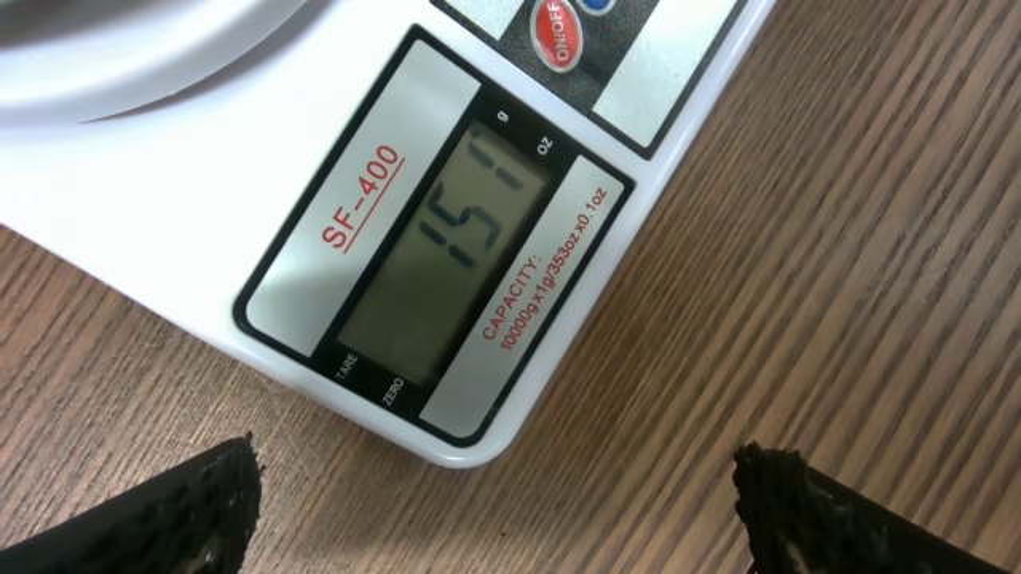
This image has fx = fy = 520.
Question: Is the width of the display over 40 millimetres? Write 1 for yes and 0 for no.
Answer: 0

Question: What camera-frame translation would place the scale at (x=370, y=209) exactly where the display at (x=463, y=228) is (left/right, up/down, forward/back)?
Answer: Right by 18 millimetres; down by 3 millimetres; forward by 4 millimetres.

